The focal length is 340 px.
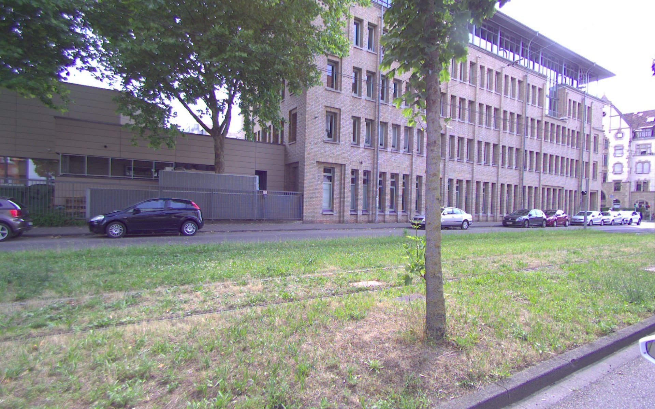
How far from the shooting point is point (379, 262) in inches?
309

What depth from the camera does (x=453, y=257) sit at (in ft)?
29.5

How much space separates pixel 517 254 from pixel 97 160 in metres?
24.3

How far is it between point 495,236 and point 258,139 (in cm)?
1989

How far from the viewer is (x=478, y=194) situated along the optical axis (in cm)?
3078

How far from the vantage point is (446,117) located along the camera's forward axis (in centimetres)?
331

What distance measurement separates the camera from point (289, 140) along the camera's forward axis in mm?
22729

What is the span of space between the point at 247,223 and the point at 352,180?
867 centimetres

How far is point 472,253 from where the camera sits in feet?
31.7

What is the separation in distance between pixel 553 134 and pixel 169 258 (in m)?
42.9

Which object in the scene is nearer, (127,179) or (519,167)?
(127,179)

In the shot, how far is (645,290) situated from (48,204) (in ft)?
65.8

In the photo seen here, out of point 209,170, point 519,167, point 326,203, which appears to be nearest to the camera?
point 209,170

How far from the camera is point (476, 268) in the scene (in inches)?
292

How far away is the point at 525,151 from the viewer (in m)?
34.7

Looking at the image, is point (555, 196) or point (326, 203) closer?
point (326, 203)

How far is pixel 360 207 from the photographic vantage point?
23760 millimetres

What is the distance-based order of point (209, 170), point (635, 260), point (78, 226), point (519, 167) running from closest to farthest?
1. point (635, 260)
2. point (78, 226)
3. point (209, 170)
4. point (519, 167)

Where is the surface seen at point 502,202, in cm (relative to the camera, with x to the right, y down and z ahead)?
(1687, -43, 3281)

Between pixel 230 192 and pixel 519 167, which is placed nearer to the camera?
pixel 230 192

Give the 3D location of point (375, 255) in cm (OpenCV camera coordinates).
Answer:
(119, 121, 876)

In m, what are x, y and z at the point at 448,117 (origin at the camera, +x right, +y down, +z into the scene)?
(1.16, -0.85, 3.29)

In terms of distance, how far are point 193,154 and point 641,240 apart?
77.2 ft
